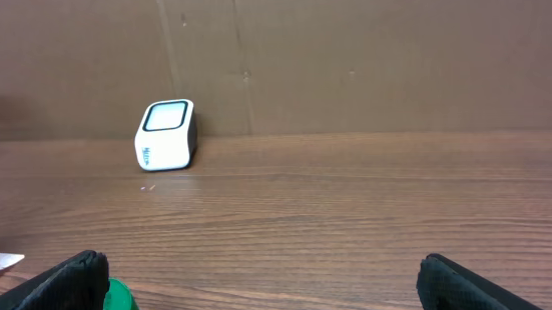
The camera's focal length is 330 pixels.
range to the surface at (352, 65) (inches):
22
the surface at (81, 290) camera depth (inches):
3
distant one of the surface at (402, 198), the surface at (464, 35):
surface at (464, 35)
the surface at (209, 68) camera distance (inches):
24
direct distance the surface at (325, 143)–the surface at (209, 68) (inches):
10
